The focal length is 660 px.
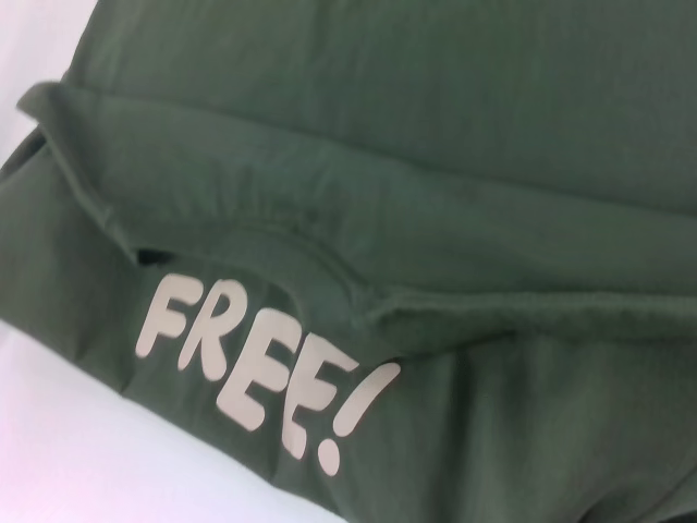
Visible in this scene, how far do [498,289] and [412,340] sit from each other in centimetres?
3.9

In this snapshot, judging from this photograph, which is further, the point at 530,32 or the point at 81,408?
the point at 81,408

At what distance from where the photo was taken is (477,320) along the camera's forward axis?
245 mm

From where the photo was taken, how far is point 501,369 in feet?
0.797

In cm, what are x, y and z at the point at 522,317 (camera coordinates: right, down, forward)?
(6.0, 1.9, 23.8)

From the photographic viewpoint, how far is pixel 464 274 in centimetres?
25.5

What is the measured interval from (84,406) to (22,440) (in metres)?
0.053

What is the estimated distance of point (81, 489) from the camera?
1.125 ft

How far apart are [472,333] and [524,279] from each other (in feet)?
0.091

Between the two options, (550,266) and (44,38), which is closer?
(550,266)

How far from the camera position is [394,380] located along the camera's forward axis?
0.262m

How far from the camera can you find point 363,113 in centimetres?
31.5

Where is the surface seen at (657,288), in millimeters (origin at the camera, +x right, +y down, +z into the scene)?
(100, 8, 220)

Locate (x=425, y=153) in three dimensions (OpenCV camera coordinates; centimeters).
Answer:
(3.1, -4.9, 29.0)

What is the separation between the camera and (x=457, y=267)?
0.840 feet

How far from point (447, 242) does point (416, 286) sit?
21 mm

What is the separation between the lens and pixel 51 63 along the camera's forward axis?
53.0cm

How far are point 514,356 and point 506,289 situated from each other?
0.082 ft

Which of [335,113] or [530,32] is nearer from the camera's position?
[530,32]

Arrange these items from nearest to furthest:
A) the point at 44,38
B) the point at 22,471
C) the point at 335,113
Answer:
the point at 335,113, the point at 22,471, the point at 44,38

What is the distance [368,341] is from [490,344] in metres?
0.049

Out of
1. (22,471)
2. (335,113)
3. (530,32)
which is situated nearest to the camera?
(530,32)

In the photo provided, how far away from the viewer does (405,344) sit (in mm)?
259
